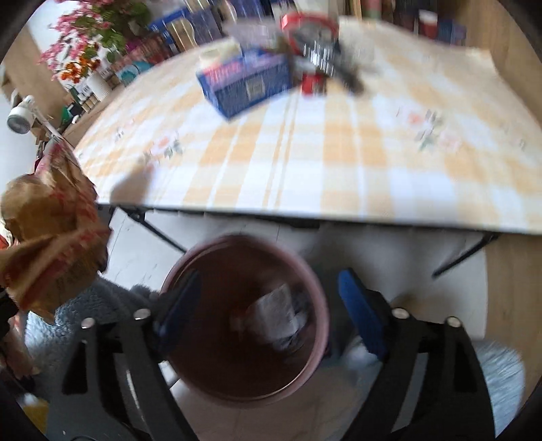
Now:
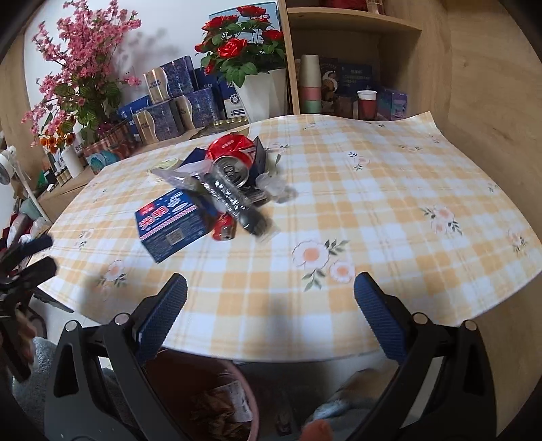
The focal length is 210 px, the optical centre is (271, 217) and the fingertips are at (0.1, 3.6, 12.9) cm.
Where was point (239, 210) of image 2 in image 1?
[334, 65]
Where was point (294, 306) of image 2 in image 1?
[414, 162]
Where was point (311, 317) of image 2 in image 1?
[433, 177]
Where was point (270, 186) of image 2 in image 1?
[358, 56]
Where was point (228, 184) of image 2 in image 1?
[318, 41]
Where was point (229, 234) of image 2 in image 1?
[320, 92]
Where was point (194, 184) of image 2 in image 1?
[275, 40]
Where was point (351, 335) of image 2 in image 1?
[471, 203]
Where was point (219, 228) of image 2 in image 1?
[309, 83]
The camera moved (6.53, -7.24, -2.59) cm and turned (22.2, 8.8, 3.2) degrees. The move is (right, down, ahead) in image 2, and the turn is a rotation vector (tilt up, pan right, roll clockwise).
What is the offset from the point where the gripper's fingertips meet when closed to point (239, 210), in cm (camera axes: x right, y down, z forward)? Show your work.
Same point in image 1: (334, 65)
Lens distortion: too large to triangulate
Depth ≈ 24.4 cm
Right of the camera = (x - centre x) · depth / focal length = (239 - 271) · 24.4 / 210 = -3.7 cm
Down from the camera = (y - centre y) · depth / focal length = (210 - 217) · 24.4 / 210 = -0.8 cm
From the fingertips = (right, down, depth) - fingertips = (-3.7, -0.8, 24.4) - (0.1, 3.6, 12.9) = (-3.8, -4.4, 11.5) cm
Between the fingers? no
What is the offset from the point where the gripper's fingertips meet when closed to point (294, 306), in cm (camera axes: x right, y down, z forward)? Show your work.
Same point in image 1: (414, 162)
Lens distortion: too large to triangulate
Depth ≈ 17.6 cm
Right of the camera ≈ 2.1 cm
Down from the camera ≈ 8.0 cm
From the fingertips = (right, down, depth) - fingertips = (2.1, 8.0, 17.6) - (0.1, 3.6, 12.9) = (2.0, 4.4, 4.7) cm
Between the fingers? no
